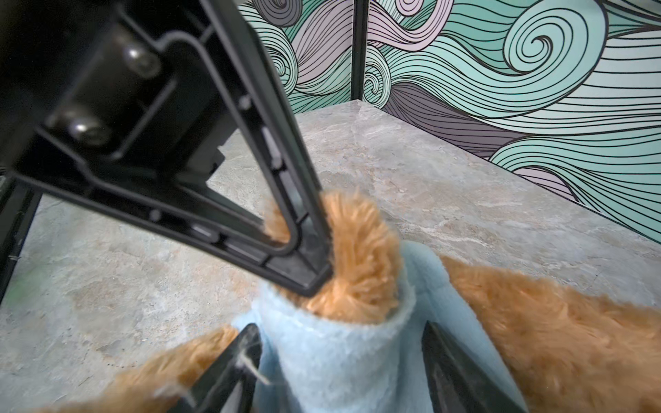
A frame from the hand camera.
Estimate depth: the surface at column 337, row 233.
63 mm
Please tell me the depth of the surface at column 506, row 311 as seen from the camera.
107 mm
Find out if the surface at column 558, row 43 is farther than 170 mm from the camera
(yes/no)
yes
So how far away from us is the surface at column 355, row 111 in this picture?
658 mm
Is the surface at column 149, row 284 more remote from the camera than the surface at column 514, row 363? (yes/no)
yes
what's the real distance the surface at column 558, row 43 to the surface at column 328, row 137
423 mm
